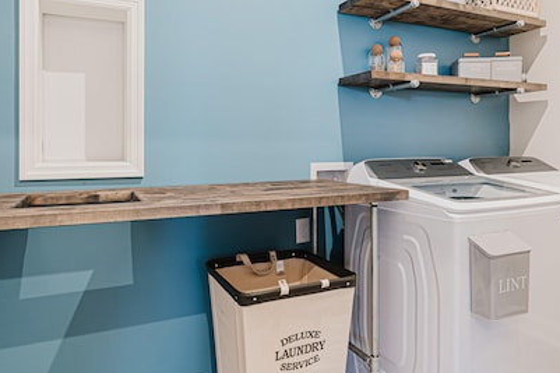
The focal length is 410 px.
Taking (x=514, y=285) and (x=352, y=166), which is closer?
(x=514, y=285)

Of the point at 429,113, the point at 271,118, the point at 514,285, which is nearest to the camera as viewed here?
the point at 514,285

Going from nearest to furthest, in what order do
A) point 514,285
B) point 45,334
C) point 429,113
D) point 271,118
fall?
point 514,285 → point 45,334 → point 271,118 → point 429,113

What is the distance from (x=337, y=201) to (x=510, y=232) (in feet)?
2.09

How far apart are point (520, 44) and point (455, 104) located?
63 centimetres

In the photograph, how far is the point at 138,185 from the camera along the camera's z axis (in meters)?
1.74

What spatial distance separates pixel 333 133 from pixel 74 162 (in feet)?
3.92

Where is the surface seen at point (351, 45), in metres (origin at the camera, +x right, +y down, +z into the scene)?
(0.38, -0.74, 2.14)

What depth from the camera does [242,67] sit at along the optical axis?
1.89 metres

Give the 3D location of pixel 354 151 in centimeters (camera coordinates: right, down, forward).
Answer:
(40, -19, 217)

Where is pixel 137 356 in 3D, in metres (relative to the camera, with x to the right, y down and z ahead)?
(-0.60, 0.72, 1.76)

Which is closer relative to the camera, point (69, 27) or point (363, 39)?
point (69, 27)

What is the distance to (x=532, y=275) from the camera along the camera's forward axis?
4.83 ft

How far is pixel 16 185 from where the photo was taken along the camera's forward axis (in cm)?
157

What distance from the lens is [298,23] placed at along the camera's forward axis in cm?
201

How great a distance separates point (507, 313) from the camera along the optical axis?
1.33 metres

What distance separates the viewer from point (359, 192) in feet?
4.79

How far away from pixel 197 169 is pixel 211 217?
0.22 meters

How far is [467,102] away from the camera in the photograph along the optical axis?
2548 mm

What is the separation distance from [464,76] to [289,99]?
3.48 feet

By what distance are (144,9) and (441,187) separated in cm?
146

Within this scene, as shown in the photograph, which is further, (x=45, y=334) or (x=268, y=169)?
(x=268, y=169)

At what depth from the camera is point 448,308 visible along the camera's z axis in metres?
1.39
